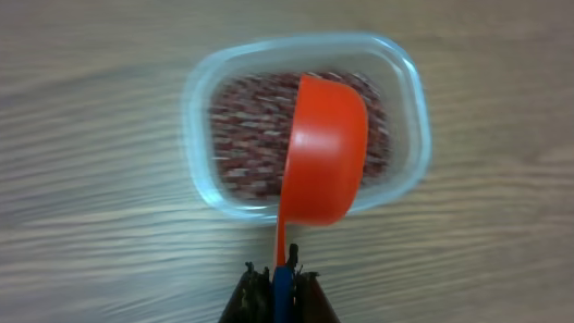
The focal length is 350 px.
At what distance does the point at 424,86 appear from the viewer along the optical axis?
0.32 meters

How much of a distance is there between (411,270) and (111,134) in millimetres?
277

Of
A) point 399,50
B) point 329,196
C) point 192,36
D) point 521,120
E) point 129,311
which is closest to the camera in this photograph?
point 329,196

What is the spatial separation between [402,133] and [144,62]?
0.22 meters

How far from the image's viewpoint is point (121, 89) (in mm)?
291

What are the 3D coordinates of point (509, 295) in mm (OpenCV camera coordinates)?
(199, 120, 313)

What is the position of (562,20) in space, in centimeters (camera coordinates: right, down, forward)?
(26.8, -13.8, 33.8)

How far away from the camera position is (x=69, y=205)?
28.1 centimetres

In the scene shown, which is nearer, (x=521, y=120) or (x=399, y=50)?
(x=399, y=50)

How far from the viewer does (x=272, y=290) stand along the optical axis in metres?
0.08

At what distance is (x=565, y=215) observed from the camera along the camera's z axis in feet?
1.06

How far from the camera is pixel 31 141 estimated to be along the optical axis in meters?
0.28

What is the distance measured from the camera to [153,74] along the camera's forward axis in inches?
11.62

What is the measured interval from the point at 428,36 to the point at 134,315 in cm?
34.9

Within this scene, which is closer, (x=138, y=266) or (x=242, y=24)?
(x=138, y=266)

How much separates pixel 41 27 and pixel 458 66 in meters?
0.36

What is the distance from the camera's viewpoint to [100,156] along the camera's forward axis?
28.6 centimetres

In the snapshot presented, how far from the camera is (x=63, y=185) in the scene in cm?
28.1

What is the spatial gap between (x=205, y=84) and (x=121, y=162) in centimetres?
11.5

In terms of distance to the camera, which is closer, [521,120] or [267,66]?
[267,66]

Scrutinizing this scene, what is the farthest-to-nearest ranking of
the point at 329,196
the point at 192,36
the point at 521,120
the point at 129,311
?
the point at 521,120, the point at 192,36, the point at 129,311, the point at 329,196

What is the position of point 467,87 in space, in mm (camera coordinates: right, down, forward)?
(167, -68, 323)
